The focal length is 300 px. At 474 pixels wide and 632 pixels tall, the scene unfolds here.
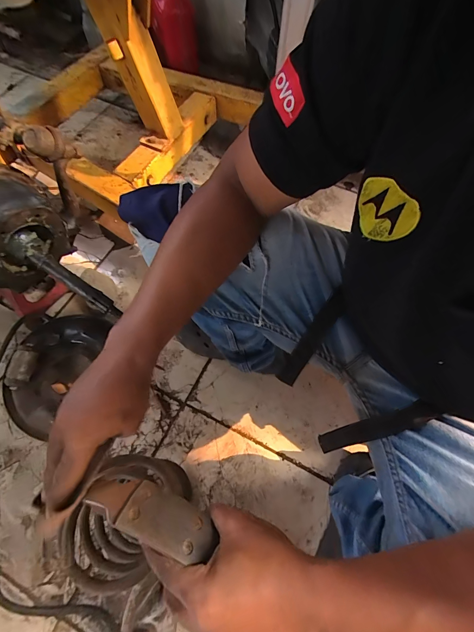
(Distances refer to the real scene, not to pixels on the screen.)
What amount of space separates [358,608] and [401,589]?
3.1cm

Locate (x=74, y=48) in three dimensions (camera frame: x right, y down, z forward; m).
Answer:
(-0.620, -1.021, 1.145)

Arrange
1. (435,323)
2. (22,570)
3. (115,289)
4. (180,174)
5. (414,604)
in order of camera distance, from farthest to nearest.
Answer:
(180,174) → (115,289) → (22,570) → (435,323) → (414,604)

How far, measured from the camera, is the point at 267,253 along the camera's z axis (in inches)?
15.03

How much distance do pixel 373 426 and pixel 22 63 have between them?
1574 millimetres

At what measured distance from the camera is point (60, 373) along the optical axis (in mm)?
697

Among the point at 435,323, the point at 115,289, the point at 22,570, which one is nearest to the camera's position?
the point at 435,323

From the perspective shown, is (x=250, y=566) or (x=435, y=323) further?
(x=435, y=323)

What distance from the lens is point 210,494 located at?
24.09 inches

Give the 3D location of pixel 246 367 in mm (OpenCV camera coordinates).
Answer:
(19, 105, 619)

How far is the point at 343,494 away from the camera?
0.52 meters

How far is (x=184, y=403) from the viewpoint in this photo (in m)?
0.69

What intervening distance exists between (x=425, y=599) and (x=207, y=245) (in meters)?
0.31

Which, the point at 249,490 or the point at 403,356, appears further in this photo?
the point at 249,490

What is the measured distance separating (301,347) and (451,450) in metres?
0.19

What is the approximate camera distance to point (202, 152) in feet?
3.29

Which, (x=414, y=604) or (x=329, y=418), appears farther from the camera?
(x=329, y=418)

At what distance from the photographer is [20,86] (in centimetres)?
108.4

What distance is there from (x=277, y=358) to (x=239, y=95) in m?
0.76

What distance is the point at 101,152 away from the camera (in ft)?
3.24

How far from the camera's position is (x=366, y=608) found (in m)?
0.20

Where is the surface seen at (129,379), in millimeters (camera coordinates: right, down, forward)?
(-96, 56, 273)

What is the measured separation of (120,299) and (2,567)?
1.824 ft
